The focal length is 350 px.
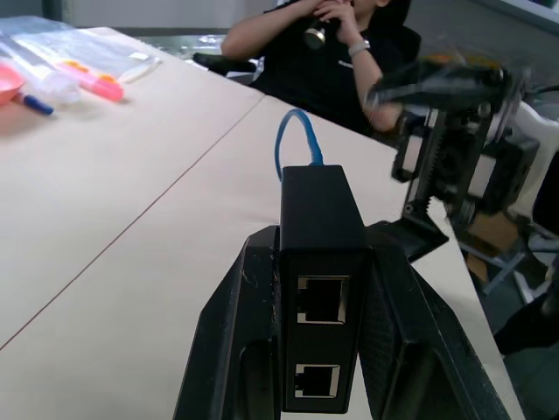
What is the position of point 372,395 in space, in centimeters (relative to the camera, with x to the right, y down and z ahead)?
(1.9, 3.8, 7.0)

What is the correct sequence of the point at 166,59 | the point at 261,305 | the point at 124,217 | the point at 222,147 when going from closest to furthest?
the point at 261,305, the point at 124,217, the point at 222,147, the point at 166,59

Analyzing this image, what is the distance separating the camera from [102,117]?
432mm

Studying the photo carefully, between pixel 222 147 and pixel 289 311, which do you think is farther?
pixel 222 147

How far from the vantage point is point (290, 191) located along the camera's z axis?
9.5cm

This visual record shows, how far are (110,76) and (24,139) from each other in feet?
0.700

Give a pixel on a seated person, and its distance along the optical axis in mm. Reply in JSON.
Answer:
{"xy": [331, 52], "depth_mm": 981}

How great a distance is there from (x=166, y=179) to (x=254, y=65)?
819mm

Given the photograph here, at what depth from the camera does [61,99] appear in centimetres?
41.0

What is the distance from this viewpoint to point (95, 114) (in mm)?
434

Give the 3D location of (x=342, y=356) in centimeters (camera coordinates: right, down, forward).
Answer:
(1.5, 3.5, 8.2)

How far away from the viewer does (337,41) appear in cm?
97.2

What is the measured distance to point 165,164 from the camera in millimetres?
399

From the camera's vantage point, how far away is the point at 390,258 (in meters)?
0.074

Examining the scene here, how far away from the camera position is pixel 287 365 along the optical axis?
0.275 feet

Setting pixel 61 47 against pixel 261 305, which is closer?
pixel 261 305

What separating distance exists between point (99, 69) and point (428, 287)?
0.593m

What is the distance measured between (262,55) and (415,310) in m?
1.109
